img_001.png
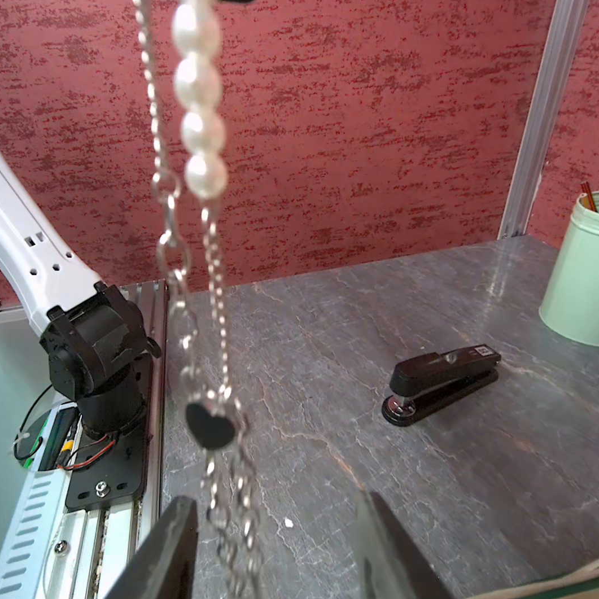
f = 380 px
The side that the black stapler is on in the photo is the right.
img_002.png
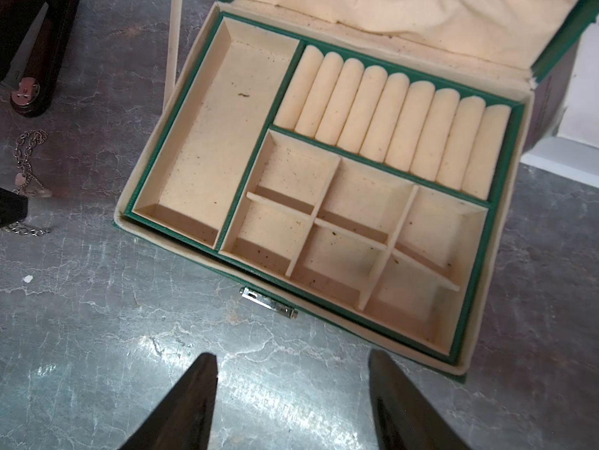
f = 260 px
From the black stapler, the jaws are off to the right as seen in the photo.
